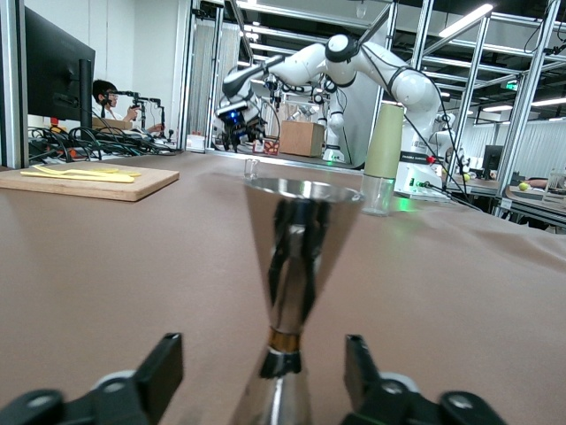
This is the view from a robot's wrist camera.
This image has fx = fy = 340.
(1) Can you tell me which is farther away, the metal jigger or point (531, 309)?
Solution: point (531, 309)
